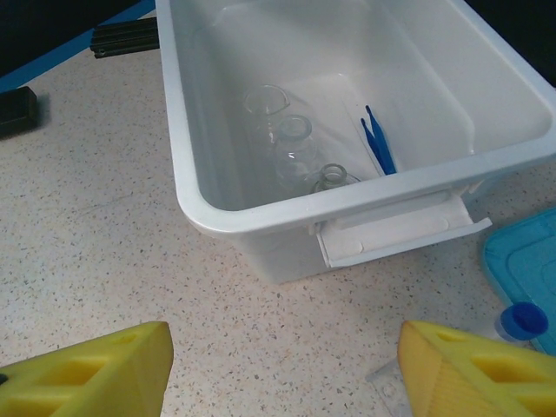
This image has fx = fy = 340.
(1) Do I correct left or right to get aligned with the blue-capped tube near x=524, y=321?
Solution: right
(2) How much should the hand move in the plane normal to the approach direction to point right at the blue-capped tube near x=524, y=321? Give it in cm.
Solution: right: 10.7 and down: 3.8
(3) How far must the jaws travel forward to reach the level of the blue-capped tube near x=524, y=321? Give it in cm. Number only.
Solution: 4.5
